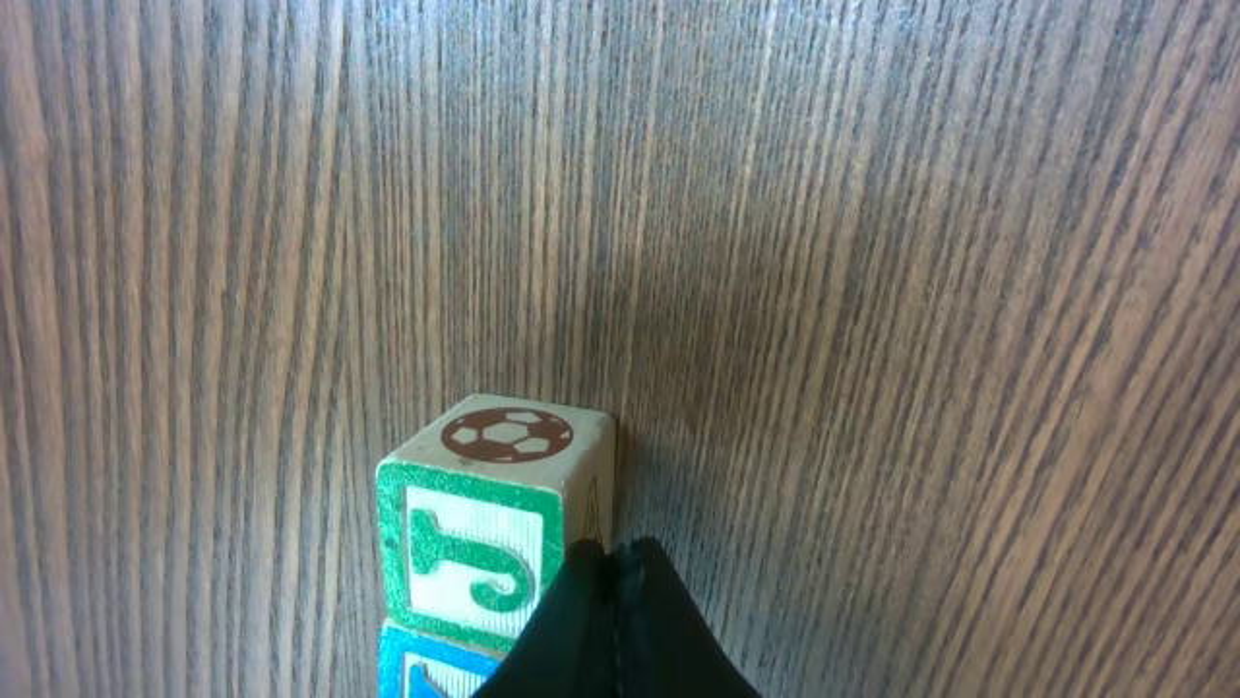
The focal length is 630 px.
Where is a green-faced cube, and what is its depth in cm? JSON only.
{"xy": [496, 481], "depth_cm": 8.8}
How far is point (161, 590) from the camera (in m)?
0.156
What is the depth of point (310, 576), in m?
0.143
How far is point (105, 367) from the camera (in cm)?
14.1
